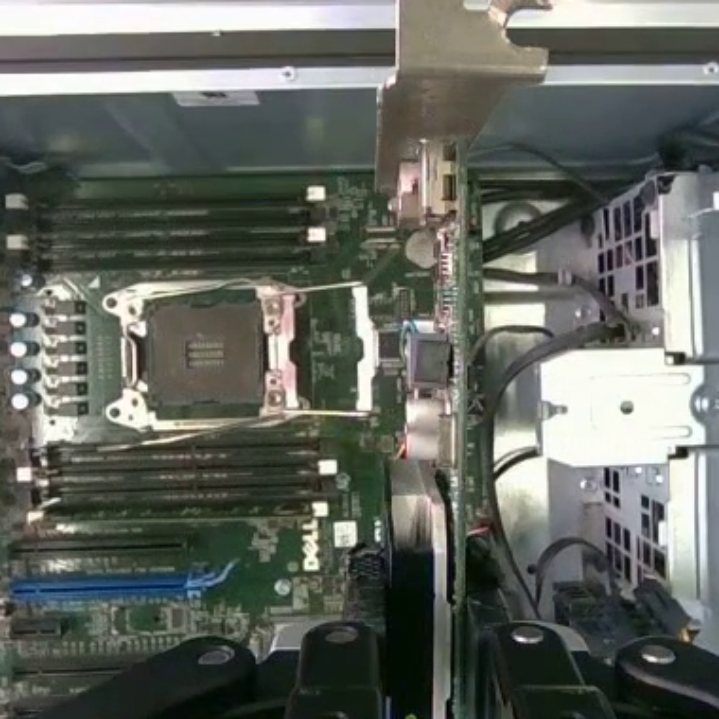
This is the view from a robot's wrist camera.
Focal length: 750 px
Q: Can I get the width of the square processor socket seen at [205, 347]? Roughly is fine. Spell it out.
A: six centimetres
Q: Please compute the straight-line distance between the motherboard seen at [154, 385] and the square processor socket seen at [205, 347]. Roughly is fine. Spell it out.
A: three centimetres
